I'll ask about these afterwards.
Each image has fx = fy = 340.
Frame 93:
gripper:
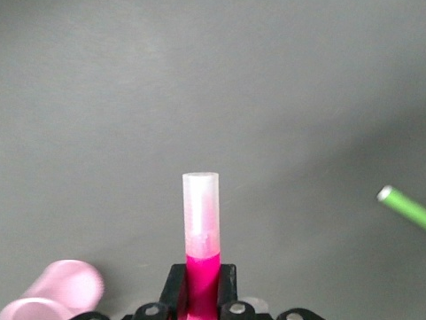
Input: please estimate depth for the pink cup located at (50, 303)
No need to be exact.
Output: ~0.42 meters.
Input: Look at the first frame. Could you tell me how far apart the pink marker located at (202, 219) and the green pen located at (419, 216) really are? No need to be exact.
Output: ~0.42 meters.
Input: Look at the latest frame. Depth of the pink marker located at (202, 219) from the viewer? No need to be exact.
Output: ~0.15 meters.
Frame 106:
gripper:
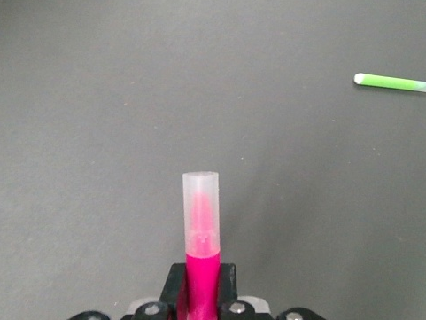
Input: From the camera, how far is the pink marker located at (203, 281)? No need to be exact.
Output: ~0.15 meters.
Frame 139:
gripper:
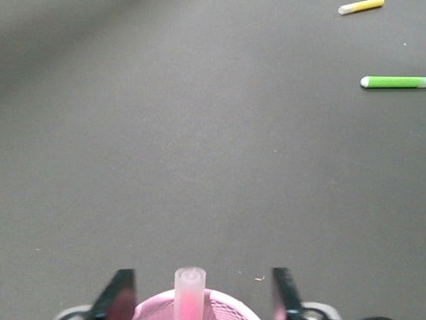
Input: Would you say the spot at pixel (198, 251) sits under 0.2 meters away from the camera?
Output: No.
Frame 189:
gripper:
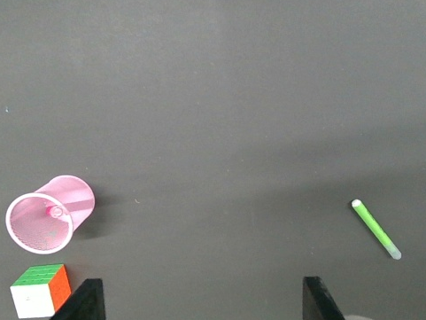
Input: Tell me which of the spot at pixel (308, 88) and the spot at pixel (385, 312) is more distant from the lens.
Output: The spot at pixel (385, 312).
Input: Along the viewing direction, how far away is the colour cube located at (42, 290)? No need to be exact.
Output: ~0.55 meters.
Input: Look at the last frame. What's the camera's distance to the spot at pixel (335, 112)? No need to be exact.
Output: ~0.52 meters.
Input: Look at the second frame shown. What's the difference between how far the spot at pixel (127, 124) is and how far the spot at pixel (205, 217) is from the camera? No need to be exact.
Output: ~0.26 meters.
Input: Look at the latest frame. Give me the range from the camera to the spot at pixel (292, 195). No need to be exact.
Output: ~0.55 meters.
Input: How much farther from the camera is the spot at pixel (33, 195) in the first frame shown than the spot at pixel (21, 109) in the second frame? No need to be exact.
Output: 0.09 meters.
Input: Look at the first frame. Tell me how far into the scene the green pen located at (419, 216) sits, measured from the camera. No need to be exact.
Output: ~0.45 meters.
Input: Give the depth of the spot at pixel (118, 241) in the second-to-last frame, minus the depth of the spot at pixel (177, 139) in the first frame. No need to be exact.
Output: -0.15 meters.
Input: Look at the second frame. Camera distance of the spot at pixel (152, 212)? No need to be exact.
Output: ~0.40 meters.
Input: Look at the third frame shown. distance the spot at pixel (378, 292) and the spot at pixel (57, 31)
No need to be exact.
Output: ~0.54 meters.
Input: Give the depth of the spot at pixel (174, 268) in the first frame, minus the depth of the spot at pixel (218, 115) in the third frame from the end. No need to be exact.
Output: -0.29 meters.
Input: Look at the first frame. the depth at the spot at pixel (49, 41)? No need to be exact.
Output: ~0.43 meters.
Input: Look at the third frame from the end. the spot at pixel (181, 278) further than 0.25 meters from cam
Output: No.
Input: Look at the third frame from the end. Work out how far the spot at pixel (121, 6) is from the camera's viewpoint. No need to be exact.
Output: ~0.44 meters.
